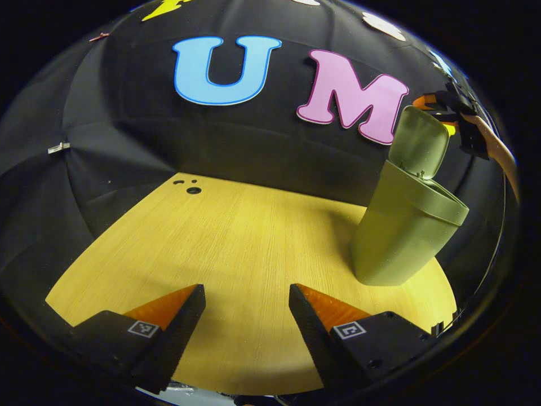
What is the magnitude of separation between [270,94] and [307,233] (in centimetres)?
48.4

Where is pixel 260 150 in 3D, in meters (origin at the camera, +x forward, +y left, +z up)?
(0.591, 0.032, 0.201)

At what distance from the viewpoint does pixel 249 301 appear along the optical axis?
0.939 ft

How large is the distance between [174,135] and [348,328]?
699 millimetres

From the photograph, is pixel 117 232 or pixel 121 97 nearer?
pixel 117 232

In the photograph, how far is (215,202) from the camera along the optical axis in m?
0.571

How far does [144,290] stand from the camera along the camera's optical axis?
0.236m

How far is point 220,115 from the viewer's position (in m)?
0.498

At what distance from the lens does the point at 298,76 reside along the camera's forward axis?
1.340 ft

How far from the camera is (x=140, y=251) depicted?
0.315 metres

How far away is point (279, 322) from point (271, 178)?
0.542 metres

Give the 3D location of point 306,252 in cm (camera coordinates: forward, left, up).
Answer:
(44.8, -9.6, -14.3)

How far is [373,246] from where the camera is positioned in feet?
1.160

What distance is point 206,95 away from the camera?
43.9 centimetres

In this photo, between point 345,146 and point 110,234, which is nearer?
point 110,234

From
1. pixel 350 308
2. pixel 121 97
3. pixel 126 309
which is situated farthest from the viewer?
pixel 121 97

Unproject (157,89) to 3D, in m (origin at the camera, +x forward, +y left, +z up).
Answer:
(0.401, 0.353, 0.443)

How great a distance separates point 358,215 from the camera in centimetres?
69.3

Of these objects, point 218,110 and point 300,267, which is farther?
point 218,110

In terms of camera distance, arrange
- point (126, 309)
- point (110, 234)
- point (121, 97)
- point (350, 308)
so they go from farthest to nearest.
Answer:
point (121, 97), point (110, 234), point (126, 309), point (350, 308)

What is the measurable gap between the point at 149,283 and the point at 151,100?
63.1 centimetres

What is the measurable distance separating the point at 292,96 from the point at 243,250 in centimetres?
50.9

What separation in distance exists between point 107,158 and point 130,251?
493 mm
